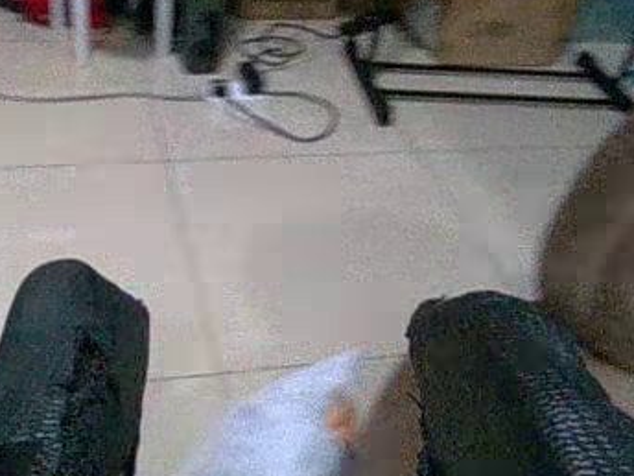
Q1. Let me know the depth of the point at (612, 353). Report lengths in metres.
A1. 0.716

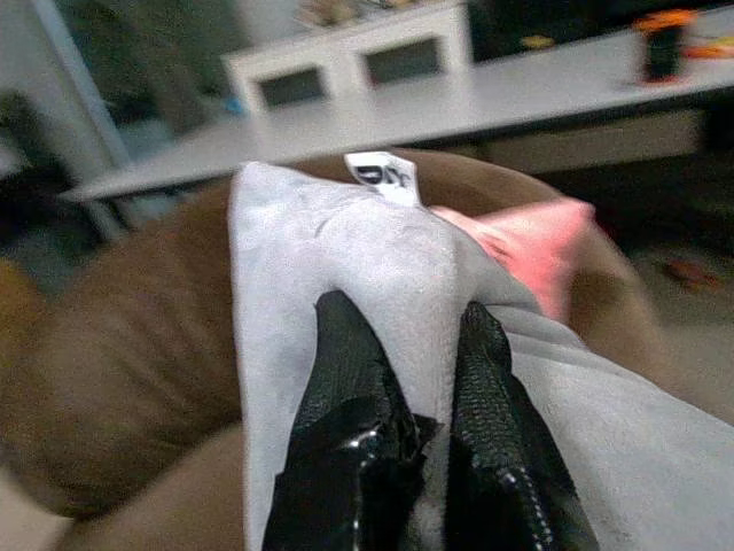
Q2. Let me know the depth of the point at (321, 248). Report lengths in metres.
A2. 0.100

